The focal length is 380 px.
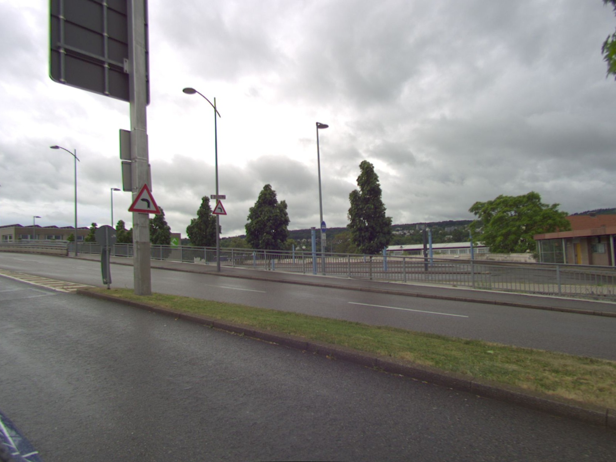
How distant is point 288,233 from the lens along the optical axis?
20.7 m

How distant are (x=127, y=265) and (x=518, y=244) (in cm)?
4734

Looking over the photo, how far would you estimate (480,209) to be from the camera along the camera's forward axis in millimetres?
54402

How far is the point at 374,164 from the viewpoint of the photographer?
53.6ft

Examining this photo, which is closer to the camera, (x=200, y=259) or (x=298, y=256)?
(x=298, y=256)

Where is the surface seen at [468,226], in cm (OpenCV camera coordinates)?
(2179, -57, 5242)

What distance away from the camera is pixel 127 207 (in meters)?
8.87

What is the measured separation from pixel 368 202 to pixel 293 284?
4.99m

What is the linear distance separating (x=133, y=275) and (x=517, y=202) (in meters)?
46.0

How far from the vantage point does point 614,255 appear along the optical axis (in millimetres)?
27398

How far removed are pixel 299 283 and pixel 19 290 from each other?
29.5ft

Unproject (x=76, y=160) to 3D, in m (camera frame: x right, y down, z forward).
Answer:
(-19.12, -5.65, 31.42)

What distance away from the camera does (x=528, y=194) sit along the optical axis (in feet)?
162

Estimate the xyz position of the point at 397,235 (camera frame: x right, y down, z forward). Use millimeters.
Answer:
(3778, 195, 16369)

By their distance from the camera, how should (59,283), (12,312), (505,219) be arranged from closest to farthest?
(12,312) → (59,283) → (505,219)

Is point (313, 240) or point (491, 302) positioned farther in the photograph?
point (313, 240)

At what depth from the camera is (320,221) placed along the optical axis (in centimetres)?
1902

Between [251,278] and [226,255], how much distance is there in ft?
16.0

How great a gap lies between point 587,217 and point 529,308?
285 feet

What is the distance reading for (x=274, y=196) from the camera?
818 inches

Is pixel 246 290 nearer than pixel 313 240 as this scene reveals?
Yes

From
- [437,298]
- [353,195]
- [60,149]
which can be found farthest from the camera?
[60,149]

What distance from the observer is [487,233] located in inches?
1902
